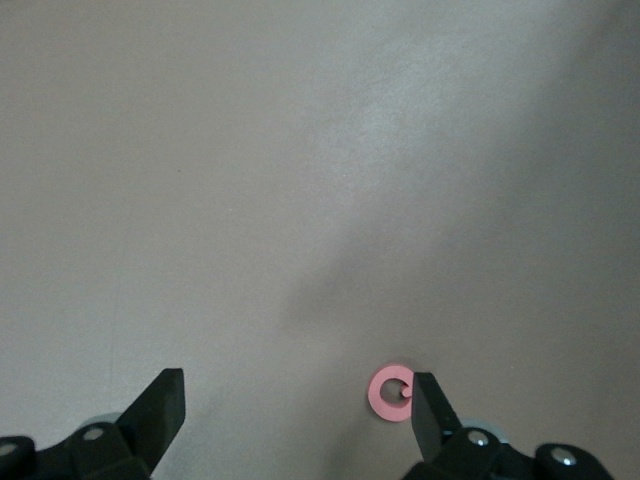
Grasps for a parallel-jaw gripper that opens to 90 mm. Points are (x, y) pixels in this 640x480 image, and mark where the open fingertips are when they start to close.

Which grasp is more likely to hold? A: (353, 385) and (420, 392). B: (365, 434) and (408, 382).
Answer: A

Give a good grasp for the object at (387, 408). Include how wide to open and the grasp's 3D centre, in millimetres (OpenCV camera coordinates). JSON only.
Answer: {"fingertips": [[350, 391], [422, 393]], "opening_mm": 44, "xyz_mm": [39, 90, 236]}

